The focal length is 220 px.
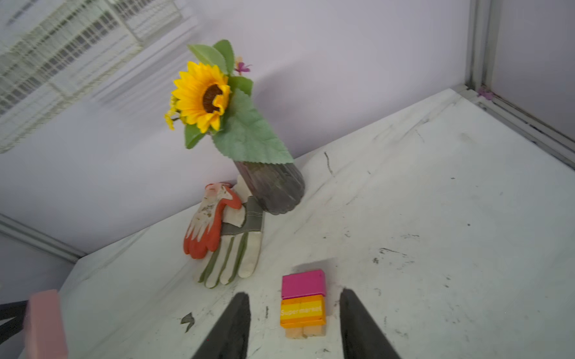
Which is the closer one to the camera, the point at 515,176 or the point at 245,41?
the point at 515,176

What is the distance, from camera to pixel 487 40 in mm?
381

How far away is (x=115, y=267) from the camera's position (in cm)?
58.5

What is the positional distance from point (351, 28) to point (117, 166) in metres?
0.584

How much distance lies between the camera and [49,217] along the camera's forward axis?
2.045 feet

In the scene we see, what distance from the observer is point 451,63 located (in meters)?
0.426

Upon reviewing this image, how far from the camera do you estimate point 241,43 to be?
0.385 m

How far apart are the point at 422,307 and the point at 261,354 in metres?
0.210

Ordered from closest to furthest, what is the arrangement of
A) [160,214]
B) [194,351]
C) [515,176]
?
[515,176] → [194,351] → [160,214]

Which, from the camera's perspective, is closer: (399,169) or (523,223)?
(523,223)

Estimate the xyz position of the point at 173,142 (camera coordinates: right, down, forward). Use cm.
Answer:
(-25.7, -7.8, 50.2)

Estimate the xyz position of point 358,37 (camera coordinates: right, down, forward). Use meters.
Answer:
(0.129, -0.240, 0.389)

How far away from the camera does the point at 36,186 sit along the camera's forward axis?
1.816 ft

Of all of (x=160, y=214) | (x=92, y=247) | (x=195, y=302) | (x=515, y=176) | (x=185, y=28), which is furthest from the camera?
(x=92, y=247)

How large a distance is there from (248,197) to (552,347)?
1.466 feet

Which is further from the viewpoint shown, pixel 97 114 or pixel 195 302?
pixel 97 114

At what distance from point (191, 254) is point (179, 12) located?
40.0 cm

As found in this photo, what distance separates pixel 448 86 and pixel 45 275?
1.164 metres

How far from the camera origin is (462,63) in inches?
16.85

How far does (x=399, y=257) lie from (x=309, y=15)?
381 millimetres

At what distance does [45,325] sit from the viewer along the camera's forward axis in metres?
0.164

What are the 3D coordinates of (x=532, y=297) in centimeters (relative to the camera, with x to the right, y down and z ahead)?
(24.3, 11.0, 21.4)

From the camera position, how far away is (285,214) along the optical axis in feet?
1.405
